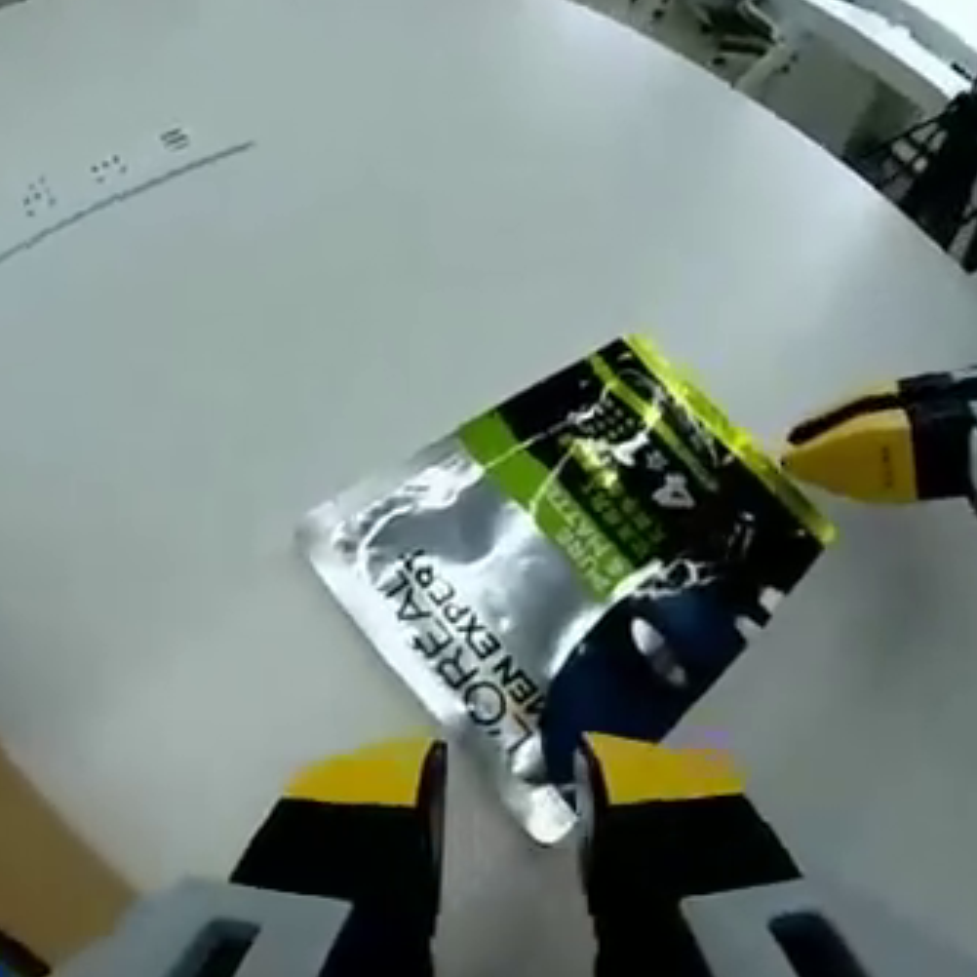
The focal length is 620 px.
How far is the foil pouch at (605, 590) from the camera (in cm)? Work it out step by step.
Actual size: about 12.0 cm
Opposite edges: (469, 424), (696, 700)
Size in pixels = sqrt((696 - 469)^2 + (700 - 424)^2) = 357 px
Depth = focal length * actual size / size in pixels = 620 * 12.0 / 357 = 20.8 cm
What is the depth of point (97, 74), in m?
0.30
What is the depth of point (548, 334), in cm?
25.0
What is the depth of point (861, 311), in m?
0.33
